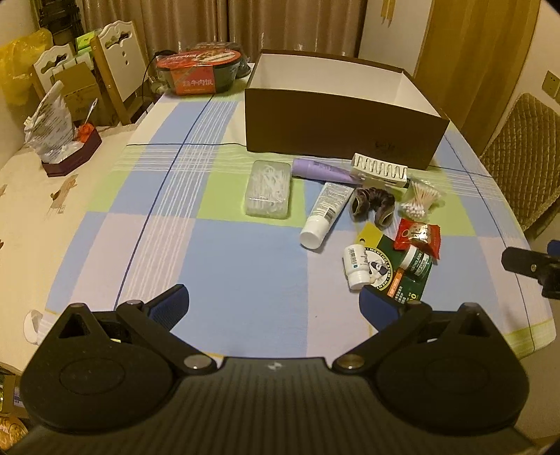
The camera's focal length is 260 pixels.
### Tell me the x, y and z of the small white bottle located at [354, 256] as seen from the camera, in centimetres, with x right, y down, z forward.
(8.9, 3.7, 28.0)

